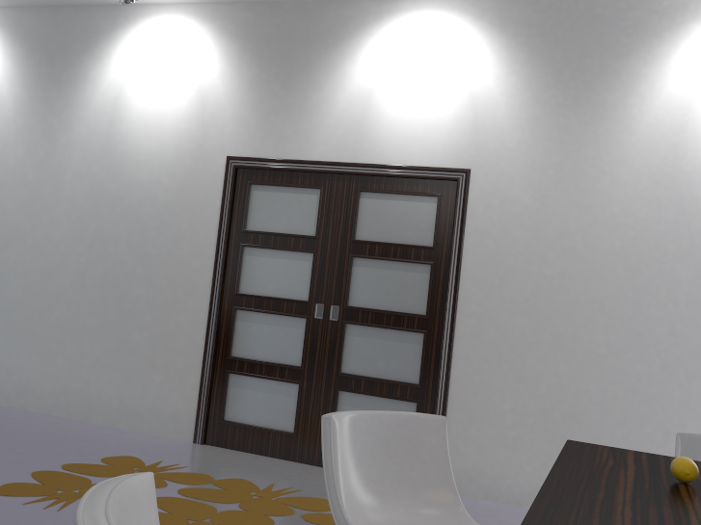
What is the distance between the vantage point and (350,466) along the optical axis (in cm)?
276

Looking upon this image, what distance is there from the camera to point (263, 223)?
603 centimetres

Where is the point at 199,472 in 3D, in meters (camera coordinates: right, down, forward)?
(-0.92, 1.27, 5.19)

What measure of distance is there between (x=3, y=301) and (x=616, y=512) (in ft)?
18.9

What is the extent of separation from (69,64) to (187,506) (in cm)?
383

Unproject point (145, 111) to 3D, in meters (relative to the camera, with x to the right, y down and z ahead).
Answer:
(-1.55, -1.14, 6.35)

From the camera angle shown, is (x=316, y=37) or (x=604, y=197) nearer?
(x=604, y=197)

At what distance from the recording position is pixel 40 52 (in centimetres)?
669

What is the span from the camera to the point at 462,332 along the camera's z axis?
5523mm

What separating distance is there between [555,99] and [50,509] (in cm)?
376

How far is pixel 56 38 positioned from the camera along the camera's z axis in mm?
6648

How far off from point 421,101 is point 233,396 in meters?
2.42

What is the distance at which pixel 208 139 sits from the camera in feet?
20.2

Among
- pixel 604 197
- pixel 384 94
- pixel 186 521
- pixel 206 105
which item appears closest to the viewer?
pixel 186 521

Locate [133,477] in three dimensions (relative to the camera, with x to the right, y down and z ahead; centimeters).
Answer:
(-41, 41, 162)

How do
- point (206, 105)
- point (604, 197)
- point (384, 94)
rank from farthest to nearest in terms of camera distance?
point (206, 105) → point (384, 94) → point (604, 197)

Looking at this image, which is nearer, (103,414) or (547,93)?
(547,93)

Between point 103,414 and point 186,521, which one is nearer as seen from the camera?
point 186,521

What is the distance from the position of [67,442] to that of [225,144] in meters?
2.32

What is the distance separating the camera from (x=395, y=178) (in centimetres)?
574

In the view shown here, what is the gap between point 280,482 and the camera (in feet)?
17.1

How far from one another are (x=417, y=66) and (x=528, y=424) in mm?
2417

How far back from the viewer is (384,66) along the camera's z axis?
5793mm
